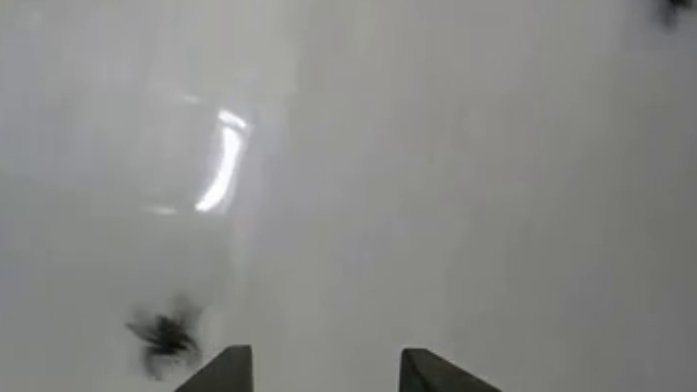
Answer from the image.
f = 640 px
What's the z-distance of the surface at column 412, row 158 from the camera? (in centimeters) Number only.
29
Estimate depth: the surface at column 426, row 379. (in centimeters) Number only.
9
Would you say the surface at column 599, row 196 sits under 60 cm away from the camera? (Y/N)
Y
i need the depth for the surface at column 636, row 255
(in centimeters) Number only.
33
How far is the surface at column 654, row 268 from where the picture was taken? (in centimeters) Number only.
34
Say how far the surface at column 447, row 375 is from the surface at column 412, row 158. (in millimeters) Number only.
197
